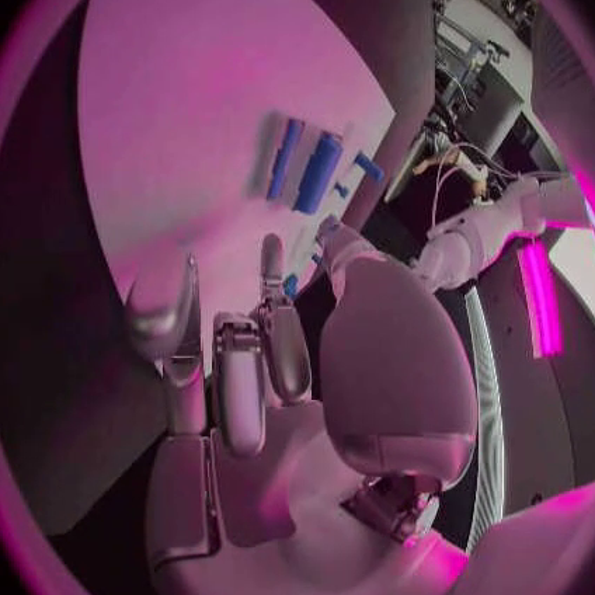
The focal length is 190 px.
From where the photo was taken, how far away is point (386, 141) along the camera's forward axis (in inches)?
12.14

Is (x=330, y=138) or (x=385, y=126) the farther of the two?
(x=385, y=126)

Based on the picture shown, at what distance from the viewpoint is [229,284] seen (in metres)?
0.19

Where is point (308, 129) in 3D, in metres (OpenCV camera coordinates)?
(0.007, -0.100, 0.119)

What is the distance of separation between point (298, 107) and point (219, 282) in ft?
0.46

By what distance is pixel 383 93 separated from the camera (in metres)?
0.18

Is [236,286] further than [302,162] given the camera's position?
Yes

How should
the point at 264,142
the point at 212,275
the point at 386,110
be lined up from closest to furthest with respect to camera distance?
the point at 264,142 < the point at 212,275 < the point at 386,110

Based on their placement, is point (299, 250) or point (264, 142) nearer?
point (264, 142)

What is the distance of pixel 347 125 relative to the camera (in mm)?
173

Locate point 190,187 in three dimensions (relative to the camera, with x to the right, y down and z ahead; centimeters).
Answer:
(-6.5, -5.2, 9.5)

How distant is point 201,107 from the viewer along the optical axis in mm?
70

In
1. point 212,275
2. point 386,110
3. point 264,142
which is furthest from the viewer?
point 386,110

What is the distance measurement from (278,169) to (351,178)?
19.4cm

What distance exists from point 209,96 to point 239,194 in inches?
2.56

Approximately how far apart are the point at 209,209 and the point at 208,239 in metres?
0.02

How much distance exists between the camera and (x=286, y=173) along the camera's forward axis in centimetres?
13.9

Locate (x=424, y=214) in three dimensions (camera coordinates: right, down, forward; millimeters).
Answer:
(1789, -947, 2197)

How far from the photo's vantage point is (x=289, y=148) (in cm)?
11.9

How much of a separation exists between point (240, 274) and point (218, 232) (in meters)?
0.06

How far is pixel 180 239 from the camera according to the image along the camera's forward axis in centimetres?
11.1

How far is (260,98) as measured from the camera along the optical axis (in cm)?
9.0

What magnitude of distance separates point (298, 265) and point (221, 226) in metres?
0.22
